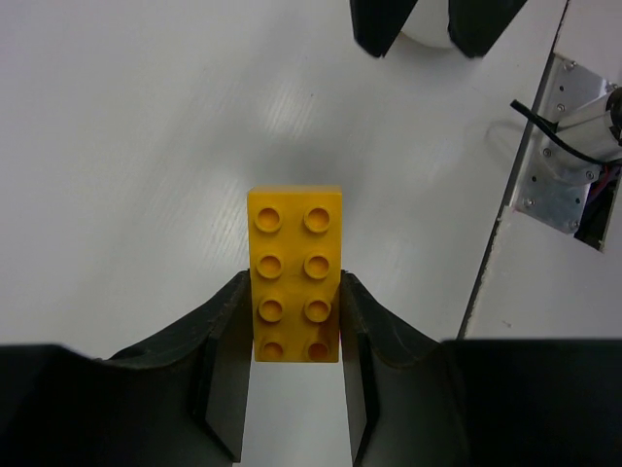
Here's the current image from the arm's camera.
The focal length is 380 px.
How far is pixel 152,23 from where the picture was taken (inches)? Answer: 14.4
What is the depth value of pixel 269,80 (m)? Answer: 0.384
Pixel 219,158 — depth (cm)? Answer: 36.5
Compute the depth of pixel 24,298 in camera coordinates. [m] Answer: 0.320
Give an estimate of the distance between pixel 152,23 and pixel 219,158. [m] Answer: 0.147
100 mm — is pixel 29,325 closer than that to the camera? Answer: No
